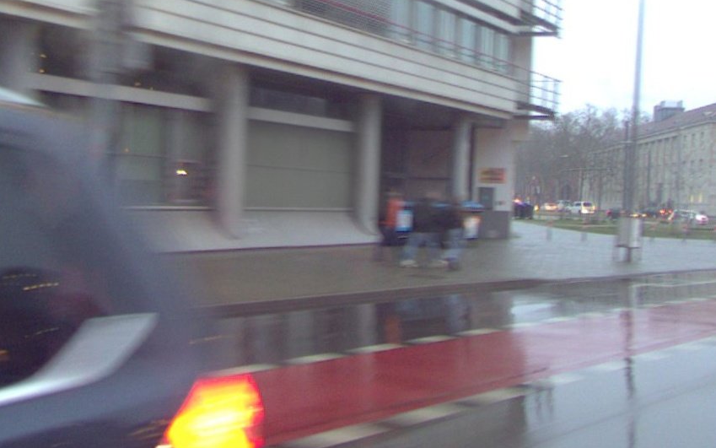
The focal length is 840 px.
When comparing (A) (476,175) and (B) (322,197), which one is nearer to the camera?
(B) (322,197)

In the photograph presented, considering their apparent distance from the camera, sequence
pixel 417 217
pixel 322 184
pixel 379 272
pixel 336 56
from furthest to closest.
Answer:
pixel 322 184 → pixel 336 56 → pixel 417 217 → pixel 379 272

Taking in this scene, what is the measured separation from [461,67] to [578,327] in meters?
17.2

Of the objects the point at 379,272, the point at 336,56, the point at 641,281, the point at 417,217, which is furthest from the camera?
the point at 641,281

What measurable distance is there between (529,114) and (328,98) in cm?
1403

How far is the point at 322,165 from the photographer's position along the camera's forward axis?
2354 centimetres

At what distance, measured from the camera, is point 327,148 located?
2346 cm

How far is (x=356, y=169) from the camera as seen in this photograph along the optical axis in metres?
24.9

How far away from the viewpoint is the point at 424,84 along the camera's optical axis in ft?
83.7

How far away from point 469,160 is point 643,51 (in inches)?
241

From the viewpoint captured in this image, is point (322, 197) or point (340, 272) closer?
point (340, 272)

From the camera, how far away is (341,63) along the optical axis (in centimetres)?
2172

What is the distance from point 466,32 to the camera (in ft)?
91.4

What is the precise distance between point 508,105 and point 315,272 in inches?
648

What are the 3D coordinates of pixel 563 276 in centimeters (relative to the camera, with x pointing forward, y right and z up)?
(1927, 439, -107)

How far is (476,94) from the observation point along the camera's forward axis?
28.5 m

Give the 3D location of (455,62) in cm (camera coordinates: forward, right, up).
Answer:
(2722, 304, 488)

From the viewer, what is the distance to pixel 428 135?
117 ft

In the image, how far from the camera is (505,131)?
35.3m

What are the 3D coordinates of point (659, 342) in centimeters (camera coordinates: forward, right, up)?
(1037, 338, -129)

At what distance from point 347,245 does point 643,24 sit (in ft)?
36.3

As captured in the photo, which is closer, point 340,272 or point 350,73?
point 340,272

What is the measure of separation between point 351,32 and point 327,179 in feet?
13.0
